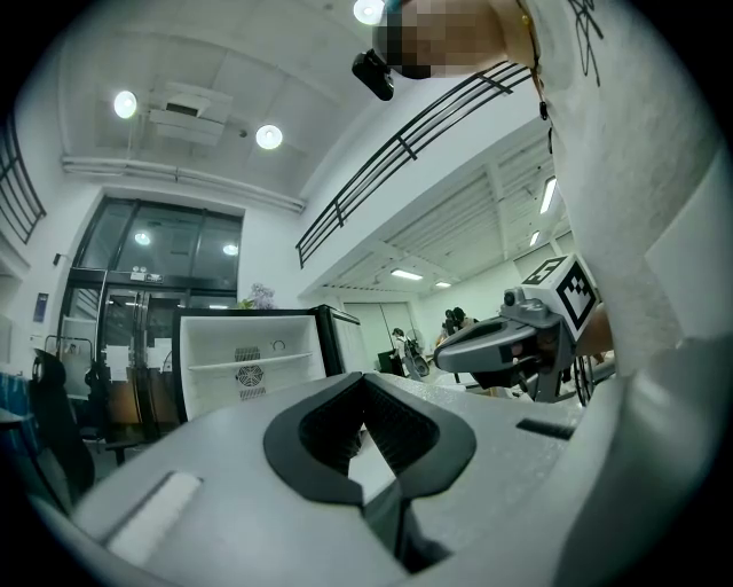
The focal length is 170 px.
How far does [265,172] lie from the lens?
3408 mm

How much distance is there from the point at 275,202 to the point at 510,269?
7.478 metres

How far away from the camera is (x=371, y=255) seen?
10.259ft

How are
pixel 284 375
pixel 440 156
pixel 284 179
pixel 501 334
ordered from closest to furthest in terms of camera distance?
pixel 501 334 < pixel 284 375 < pixel 440 156 < pixel 284 179

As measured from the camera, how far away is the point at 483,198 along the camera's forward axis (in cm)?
223.0

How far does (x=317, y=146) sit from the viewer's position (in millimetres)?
3192

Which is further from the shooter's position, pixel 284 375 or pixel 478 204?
pixel 478 204

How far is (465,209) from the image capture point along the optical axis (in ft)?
7.954

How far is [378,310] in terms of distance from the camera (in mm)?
5452

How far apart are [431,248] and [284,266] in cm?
319.0

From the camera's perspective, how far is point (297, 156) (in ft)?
10.870

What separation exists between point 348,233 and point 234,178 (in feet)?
11.081

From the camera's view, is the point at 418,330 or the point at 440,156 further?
the point at 418,330

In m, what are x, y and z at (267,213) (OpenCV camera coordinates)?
(-2.447, -1.949, 3.789)

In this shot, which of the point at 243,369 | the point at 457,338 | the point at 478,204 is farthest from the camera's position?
the point at 478,204

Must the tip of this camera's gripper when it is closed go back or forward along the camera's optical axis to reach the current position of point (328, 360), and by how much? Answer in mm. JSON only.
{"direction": "forward", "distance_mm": 393}

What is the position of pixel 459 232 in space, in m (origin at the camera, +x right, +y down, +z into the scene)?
(1.853, -1.159, 3.034)

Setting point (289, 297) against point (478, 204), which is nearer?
point (478, 204)

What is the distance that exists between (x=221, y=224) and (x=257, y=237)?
1.045 meters

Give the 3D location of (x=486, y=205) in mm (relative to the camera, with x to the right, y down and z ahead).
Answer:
(2040, -1443, 2384)

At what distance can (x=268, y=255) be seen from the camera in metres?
3.473

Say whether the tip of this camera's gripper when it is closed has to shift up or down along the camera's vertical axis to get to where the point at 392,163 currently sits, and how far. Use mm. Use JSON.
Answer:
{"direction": "up", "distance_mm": 1916}

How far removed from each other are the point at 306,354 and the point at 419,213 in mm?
2415

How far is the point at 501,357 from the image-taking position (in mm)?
130

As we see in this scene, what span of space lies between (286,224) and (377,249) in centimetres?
272.9

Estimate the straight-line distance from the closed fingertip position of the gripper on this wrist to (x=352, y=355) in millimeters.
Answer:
544

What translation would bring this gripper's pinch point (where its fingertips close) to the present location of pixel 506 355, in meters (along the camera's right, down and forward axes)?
(0.124, 0.007, 0.018)
